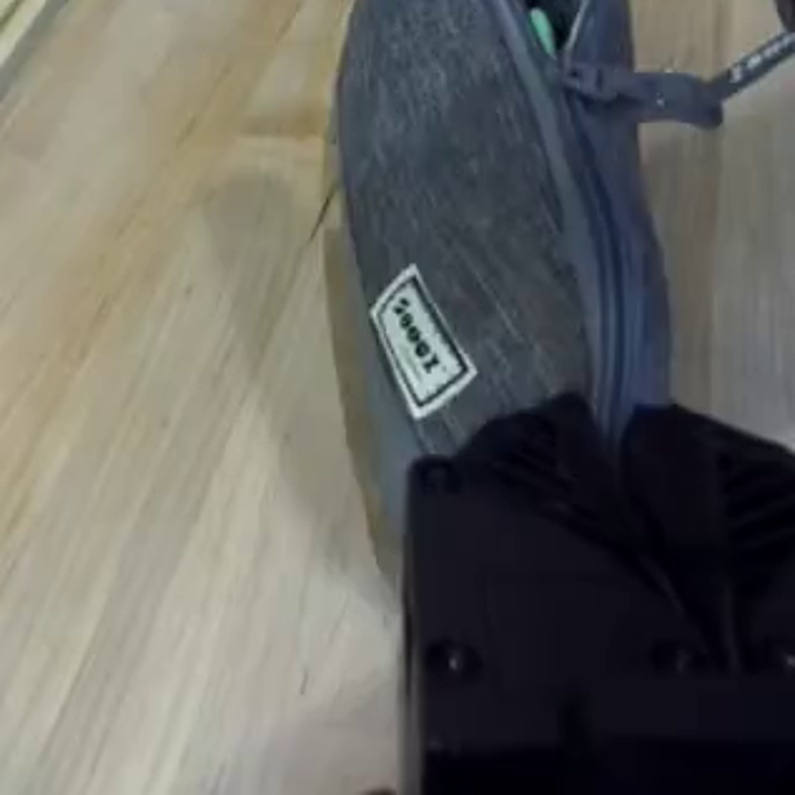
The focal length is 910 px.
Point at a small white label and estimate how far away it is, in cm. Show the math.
Location: (432, 367)
Endpoints: (387, 359), (444, 326)
Size in the image = √((444 − 387)² + (359 − 326)²) = 66 px
Real size ≈ 1.8 cm
Depth = focal length × real size ÷ size in the image = 910 × 1.8 ÷ 66 = 24.8 cm
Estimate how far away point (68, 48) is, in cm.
39.2
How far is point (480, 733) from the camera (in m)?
0.092
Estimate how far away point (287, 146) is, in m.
0.349
